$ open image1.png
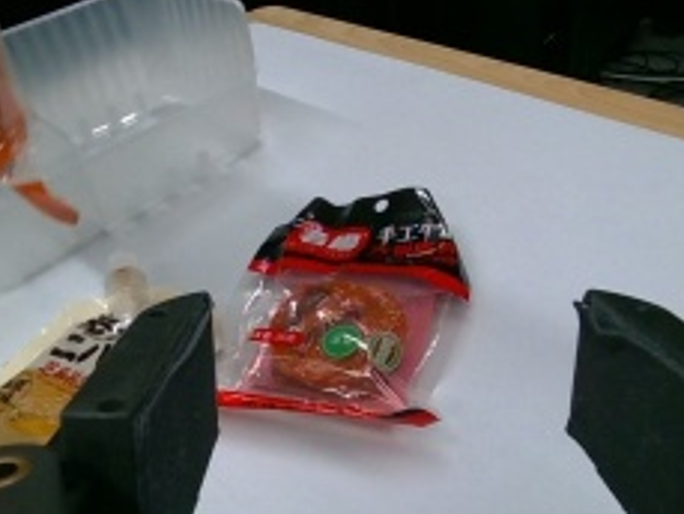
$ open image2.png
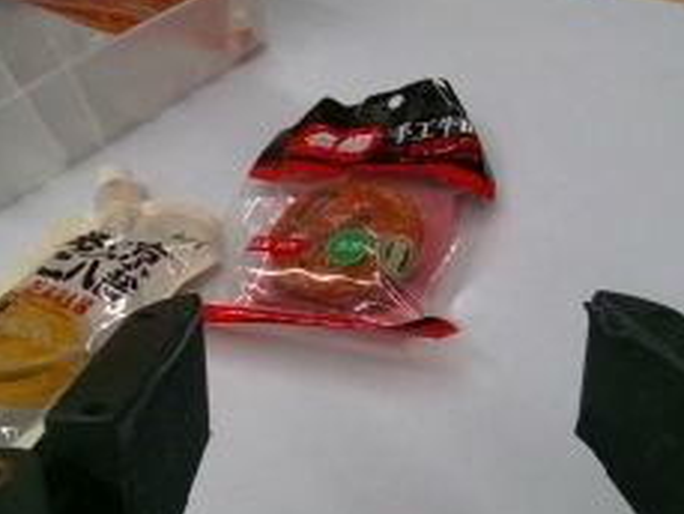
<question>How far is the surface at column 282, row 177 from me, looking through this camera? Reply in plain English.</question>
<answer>Relative to the camera, the surface at column 282, row 177 sits at a depth of 298 mm.</answer>
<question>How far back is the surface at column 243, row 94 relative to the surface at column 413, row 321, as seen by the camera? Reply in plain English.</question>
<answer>Along the optical axis, the surface at column 243, row 94 is offset behind the surface at column 413, row 321 by 171 mm.</answer>
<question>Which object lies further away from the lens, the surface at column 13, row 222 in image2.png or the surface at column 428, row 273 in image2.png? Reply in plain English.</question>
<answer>When the surface at column 13, row 222 in image2.png and the surface at column 428, row 273 in image2.png are compared by camera distance, the farther is the surface at column 13, row 222 in image2.png.</answer>
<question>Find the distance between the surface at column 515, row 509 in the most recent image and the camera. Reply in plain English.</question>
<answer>The surface at column 515, row 509 in the most recent image sits 186 mm from the camera.</answer>
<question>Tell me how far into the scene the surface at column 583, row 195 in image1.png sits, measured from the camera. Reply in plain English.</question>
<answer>The distance between the lens and the surface at column 583, row 195 in image1.png is 371 mm.</answer>
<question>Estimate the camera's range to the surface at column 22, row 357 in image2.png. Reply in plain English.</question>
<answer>Along the camera's viewing axis, the surface at column 22, row 357 in image2.png is 244 mm out.</answer>
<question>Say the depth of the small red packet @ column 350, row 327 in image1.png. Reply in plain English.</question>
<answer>The estimated depth of the small red packet @ column 350, row 327 in image1.png from the camera is 281 mm.</answer>
